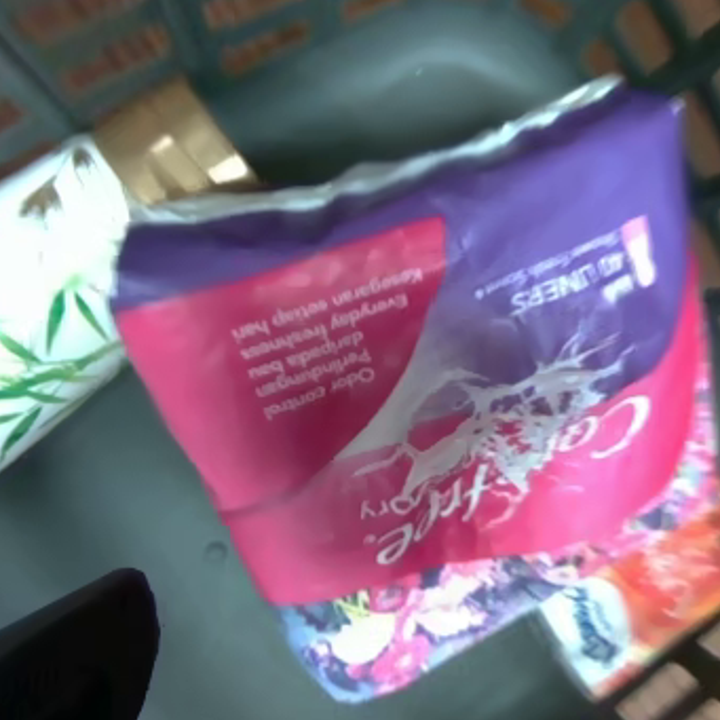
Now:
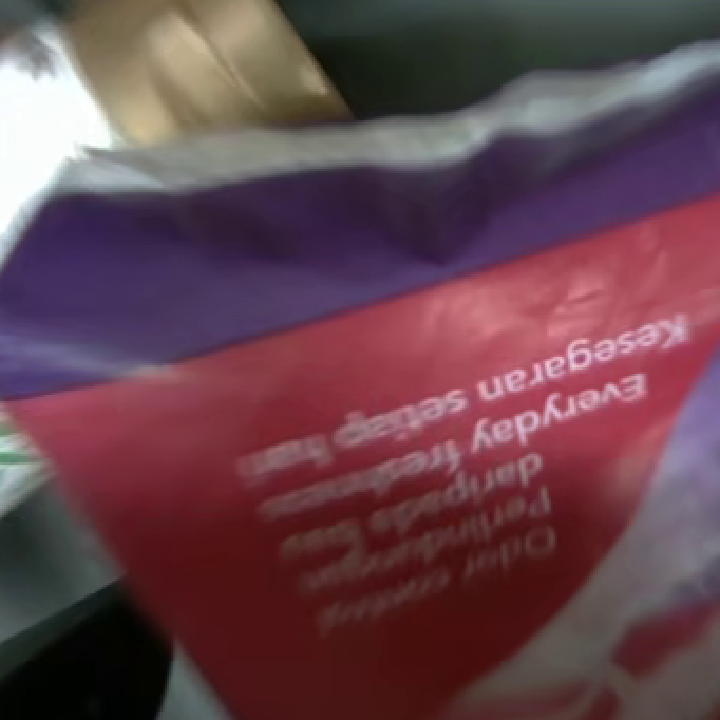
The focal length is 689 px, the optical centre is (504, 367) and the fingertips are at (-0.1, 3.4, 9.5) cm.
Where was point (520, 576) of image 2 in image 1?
[358, 392]
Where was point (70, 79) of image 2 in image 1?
[103, 168]
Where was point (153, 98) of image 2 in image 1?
[152, 179]
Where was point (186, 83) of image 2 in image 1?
[172, 171]
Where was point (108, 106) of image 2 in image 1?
[126, 183]
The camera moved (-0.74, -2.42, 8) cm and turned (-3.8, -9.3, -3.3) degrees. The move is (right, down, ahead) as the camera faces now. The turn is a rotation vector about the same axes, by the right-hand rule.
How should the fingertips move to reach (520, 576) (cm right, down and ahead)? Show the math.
Match in image 1: (358, 392)
Lens distortion: small
Corrected for the turn = (358, 392) rotated by (3.8, 9.3, 3.3) degrees = (472, 341)
Disparity in y = 341 - 576 = -235 px
Pixels from centre = 341 - 367 = -26 px
Depth = (focal length * move down - pixels from centre * move ahead) / disparity = (689 * (-2.42) - (-26) * 8) / (-235) = (-1667.38 - (-208)) / (-235) = -1459.38 / (-235) = 6.2 cm
Right of the camera = (x - centre x) * depth / focal length = (520 - 504) * 6.2 / 689 = 0.1 cm
Down from the camera = (y - centre y) * depth / focal length = (576 - 367) * 6.2 / 689 = 1.9 cm
From the fingertips = (right, down, depth) - fingertips = (0.1, 1.9, 6.2) - (-0.1, 3.4, 9.5) = (0.2, -1.5, -3.3) cm
Is that point where the fingertips would close? no
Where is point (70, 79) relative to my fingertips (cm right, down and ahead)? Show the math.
Match in image 1: (103, 168)
Lens distortion: small
Corrected for the turn = (103, 168) rotated by (3.8, 9.3, 3.3) degrees = (246, 116)
Disparity in x = 246 - 70 = 176 px
Pixels from centre = 246 - 504 = -258 px
Depth = (focal length * move right - pixels from centre * move ahead) / disparity = (689 * (-0.74) - (-258) * 8) / 176 = (-509.86 - (-2064)) / 176 = 1554.14 / 176 = 8.8 cm
Right of the camera = (x - centre x) * depth / focal length = (70 - 504) * 8.8 / 689 = -5.5 cm
Down from the camera = (y - centre y) * depth / focal length = (79 - 367) * 8.8 / 689 = -3.7 cm
From the fingertips = (right, down, depth) - fingertips = (-5.5, -3.7, 8.8) - (-0.1, 3.4, 9.5) = (-5.4, -7.1, -0.7) cm
Is that point where the fingertips would close? no
